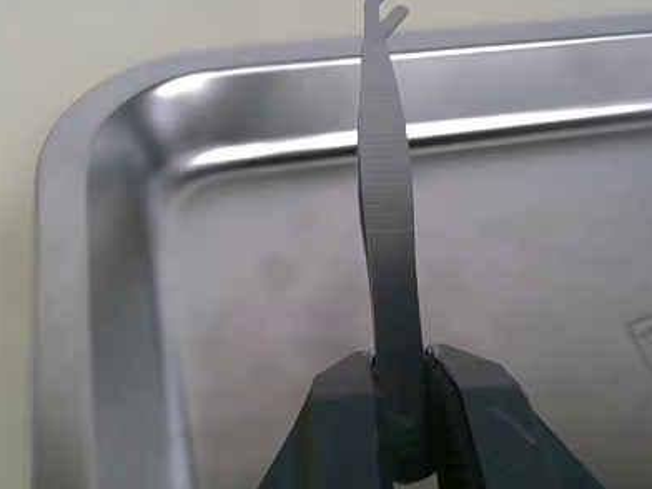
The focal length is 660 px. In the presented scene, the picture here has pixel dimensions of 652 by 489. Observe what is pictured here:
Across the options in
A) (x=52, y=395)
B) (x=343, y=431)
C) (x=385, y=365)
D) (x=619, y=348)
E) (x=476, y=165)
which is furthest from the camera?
(x=476, y=165)

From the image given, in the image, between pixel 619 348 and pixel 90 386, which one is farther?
pixel 619 348

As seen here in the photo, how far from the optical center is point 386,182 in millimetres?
100

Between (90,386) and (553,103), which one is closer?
(90,386)

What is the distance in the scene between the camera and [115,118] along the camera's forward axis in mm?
192

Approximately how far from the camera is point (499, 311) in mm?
188

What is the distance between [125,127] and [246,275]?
5.8cm

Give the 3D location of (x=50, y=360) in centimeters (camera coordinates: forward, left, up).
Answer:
(13.4, 5.7, -2.4)

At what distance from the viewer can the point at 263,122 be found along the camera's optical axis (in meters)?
0.209

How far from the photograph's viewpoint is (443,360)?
86 millimetres

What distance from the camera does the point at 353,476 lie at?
6.4 cm

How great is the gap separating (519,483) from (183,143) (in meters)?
0.164

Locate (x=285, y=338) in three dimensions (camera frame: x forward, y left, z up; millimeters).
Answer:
(167, 10, -24)

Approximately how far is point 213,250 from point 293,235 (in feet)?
0.078

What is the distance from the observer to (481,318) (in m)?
0.186

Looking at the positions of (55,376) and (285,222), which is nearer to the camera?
(55,376)

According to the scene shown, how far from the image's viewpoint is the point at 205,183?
0.203m

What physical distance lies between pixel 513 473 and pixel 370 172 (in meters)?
0.051

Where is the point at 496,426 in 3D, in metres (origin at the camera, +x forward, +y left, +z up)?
(0.070, -0.019, -0.020)

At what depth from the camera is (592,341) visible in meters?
0.182

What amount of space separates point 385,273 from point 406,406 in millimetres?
20

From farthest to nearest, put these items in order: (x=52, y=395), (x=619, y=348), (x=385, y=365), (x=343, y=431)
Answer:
(x=619, y=348)
(x=52, y=395)
(x=385, y=365)
(x=343, y=431)

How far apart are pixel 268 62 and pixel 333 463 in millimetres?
161
